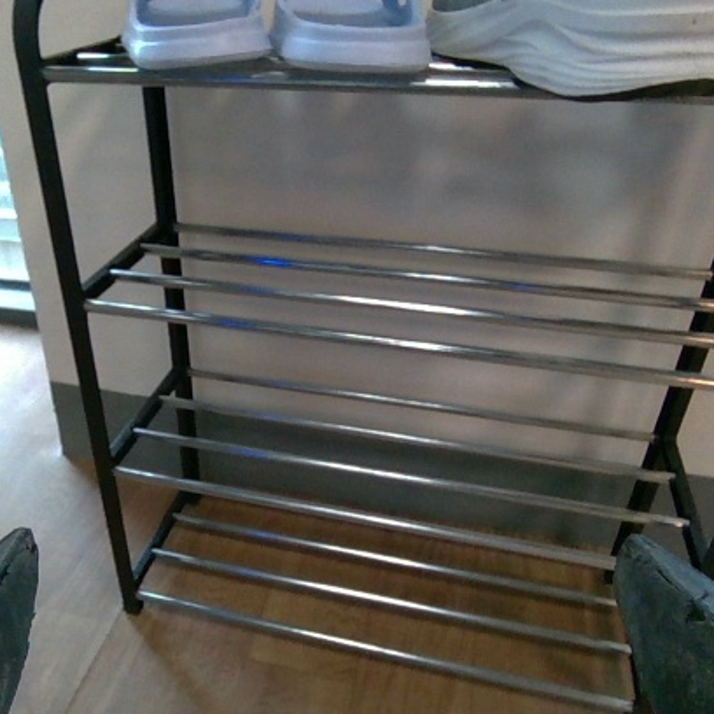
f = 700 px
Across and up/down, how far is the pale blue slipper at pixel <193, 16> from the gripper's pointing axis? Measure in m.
0.059 to the left / 0.058 up
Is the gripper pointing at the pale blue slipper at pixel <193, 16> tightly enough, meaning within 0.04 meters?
No.
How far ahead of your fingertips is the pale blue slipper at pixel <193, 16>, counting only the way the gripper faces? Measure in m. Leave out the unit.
0.436
